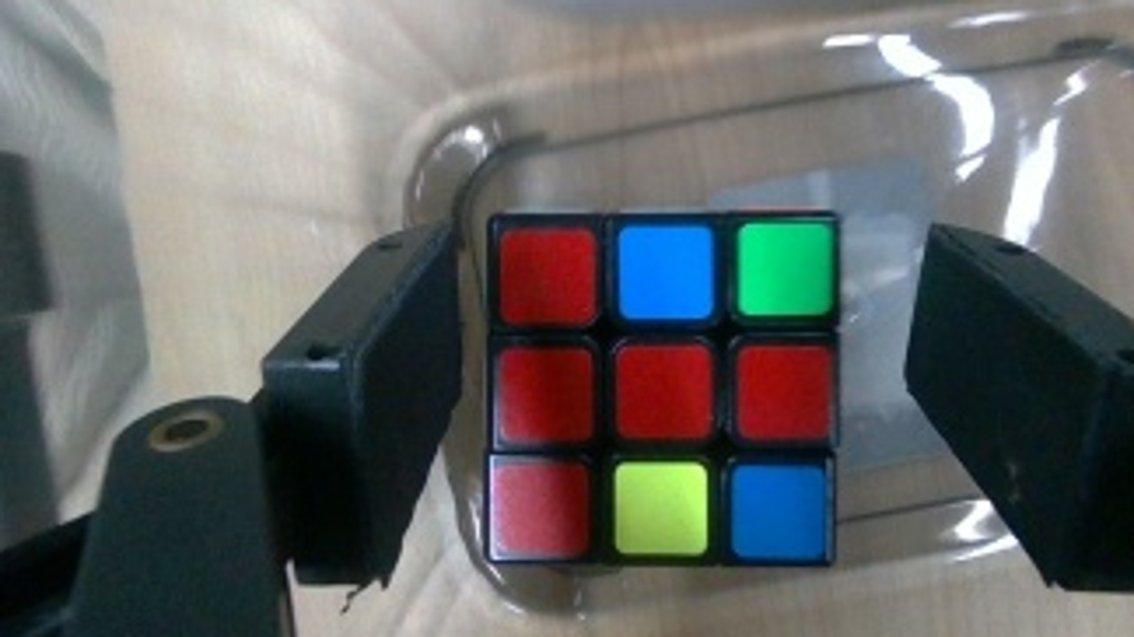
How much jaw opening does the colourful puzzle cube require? 4.8 cm
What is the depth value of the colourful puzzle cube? 10.8 cm
